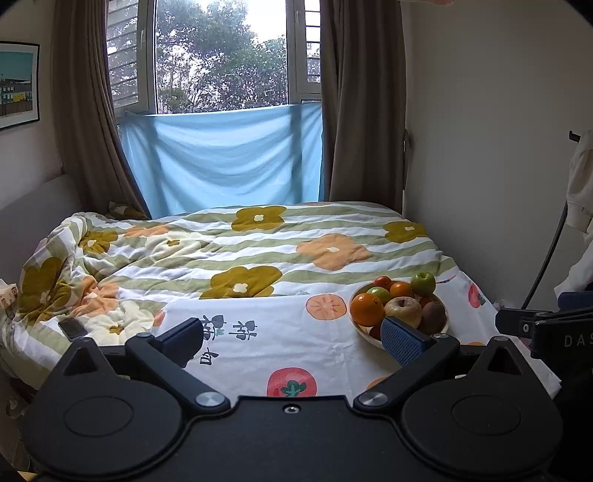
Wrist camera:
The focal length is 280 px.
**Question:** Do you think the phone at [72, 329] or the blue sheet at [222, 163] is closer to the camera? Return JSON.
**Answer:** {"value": "phone"}

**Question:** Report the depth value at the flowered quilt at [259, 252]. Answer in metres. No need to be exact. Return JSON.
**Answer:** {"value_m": 1.12}

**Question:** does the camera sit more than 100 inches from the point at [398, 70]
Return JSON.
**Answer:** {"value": false}

